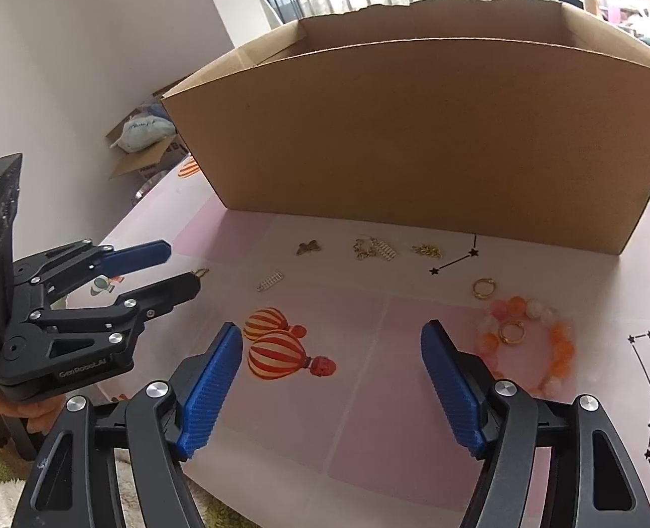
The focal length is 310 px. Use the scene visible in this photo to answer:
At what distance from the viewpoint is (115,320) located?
0.136 meters

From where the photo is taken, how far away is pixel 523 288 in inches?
5.37

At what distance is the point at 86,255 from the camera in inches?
6.28

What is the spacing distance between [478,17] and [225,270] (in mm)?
302

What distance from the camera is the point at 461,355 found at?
8.9 centimetres

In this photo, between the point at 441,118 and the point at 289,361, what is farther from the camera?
the point at 289,361

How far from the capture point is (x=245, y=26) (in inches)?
32.58

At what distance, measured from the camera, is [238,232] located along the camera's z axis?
0.232m

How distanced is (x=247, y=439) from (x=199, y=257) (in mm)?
146

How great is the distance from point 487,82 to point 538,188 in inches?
2.40

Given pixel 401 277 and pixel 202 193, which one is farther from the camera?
pixel 202 193

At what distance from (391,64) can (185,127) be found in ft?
0.494

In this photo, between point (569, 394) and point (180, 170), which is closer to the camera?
point (569, 394)

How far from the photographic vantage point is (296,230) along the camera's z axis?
21.3cm

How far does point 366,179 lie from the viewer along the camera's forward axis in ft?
0.550

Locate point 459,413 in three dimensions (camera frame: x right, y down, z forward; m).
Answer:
(0.038, 0.044, 0.075)

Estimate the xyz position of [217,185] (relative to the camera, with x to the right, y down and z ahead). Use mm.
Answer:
(-86, -62, 230)

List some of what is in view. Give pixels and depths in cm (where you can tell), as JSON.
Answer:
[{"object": "orange bead bracelet", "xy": [558, 351]}, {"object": "cardboard box", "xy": [426, 141], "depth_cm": 13.2}]
